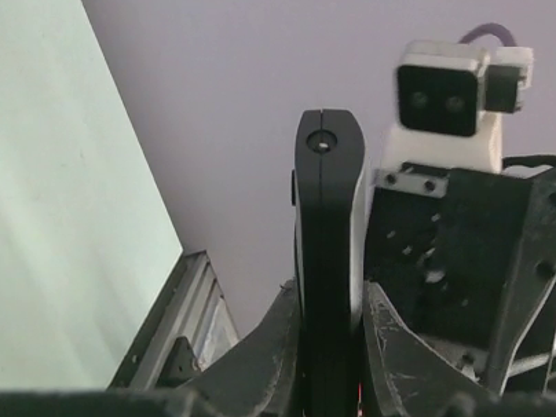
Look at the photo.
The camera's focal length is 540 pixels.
### Depth order question: does the surface at x=79, y=94 come after the surface at x=406, y=295 going away from the camera?
yep

### I want the one farther from the camera, the surface at x=425, y=377 or the surface at x=152, y=196. Answer in a sentence.
Ranking the surface at x=425, y=377 and the surface at x=152, y=196 by depth, the farther comes out as the surface at x=152, y=196.

### What distance is the surface at x=26, y=186 from the camera at, in inches? Answer in a sentence.
Seen from the camera, the surface at x=26, y=186 lies at a depth of 17.4 inches.

### Tell me the distance from the camera to the surface at x=317, y=390. Measure in inches. Answer in a sentence.
The depth at the surface at x=317, y=390 is 4.4 inches.

### How far off is the surface at x=275, y=391 from whoever took this picture, in inches? Answer in a sentence.
Looking through the camera, the surface at x=275, y=391 is about 3.0 inches away.

